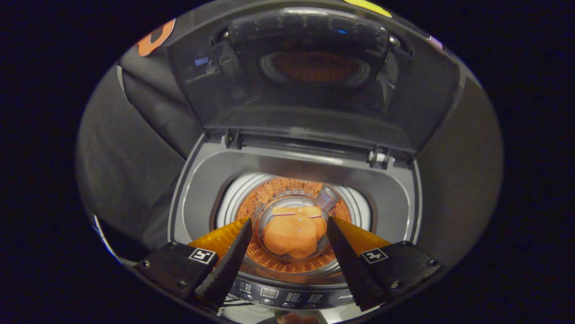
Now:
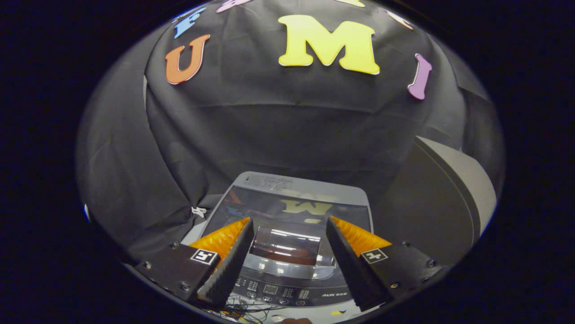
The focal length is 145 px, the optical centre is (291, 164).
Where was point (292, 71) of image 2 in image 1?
out of view
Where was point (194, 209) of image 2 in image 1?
hidden
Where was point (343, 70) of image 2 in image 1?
out of view
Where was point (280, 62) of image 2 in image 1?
out of view
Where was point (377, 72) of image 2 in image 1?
out of view
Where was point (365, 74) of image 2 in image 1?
out of view
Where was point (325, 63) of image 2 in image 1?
out of view
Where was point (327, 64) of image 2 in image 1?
out of view
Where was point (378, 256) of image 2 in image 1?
on the gripper
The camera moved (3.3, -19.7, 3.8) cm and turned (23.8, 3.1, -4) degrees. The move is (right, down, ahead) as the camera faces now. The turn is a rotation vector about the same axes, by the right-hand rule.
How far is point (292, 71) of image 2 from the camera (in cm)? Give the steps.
In image 1: out of view, so can't triangulate
Depth ≈ 22.8 cm
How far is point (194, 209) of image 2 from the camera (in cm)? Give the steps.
In image 1: hidden, so can't triangulate
Depth ≈ 29.6 cm
